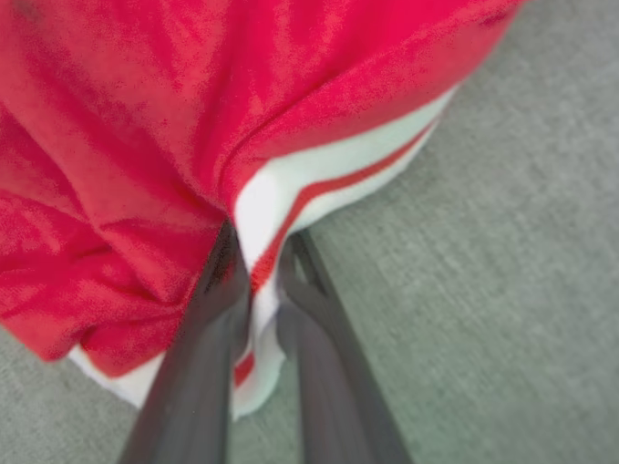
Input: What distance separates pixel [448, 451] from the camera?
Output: It's about 10.6 centimeters away.
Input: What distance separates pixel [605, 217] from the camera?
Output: It's about 10.5 centimeters away.
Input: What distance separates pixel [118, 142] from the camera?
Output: It's about 7.9 centimeters away.
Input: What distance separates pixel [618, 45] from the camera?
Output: It's about 10.3 centimeters away.
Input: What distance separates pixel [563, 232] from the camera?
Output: It's about 10.4 centimeters away.
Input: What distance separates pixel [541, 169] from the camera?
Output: It's about 10.2 centimeters away.
